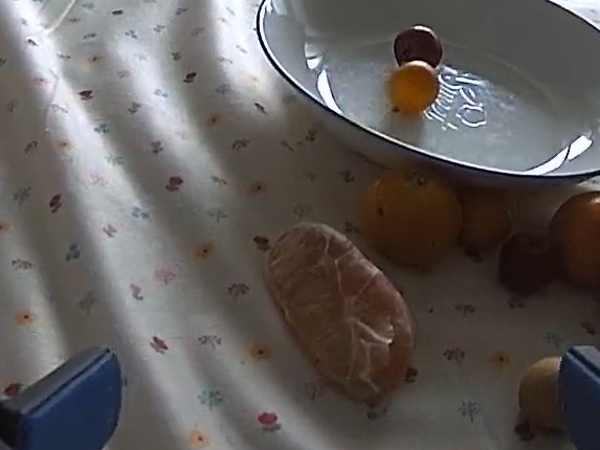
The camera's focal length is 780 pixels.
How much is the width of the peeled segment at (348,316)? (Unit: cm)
3.9cm.
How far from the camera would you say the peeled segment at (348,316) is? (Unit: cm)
26.1cm.
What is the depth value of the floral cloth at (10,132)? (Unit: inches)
12.8in.
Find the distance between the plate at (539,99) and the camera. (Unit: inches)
16.4in.
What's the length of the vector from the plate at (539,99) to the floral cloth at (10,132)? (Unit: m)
0.272m.
